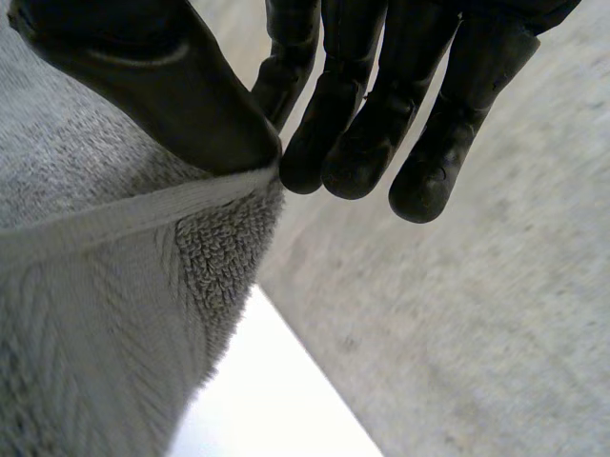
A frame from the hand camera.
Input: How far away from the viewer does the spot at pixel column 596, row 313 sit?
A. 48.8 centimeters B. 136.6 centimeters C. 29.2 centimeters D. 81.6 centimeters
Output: A.
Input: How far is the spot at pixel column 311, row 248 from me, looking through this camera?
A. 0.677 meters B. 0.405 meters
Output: A.
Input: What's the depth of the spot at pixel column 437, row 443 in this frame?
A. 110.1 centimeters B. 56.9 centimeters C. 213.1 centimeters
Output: B.
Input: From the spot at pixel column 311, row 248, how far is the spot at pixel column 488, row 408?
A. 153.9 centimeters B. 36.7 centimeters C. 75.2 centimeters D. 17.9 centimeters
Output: B.
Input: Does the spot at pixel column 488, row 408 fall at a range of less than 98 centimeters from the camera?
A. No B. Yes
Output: B.
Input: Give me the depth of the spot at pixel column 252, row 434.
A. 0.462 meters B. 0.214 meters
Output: A.
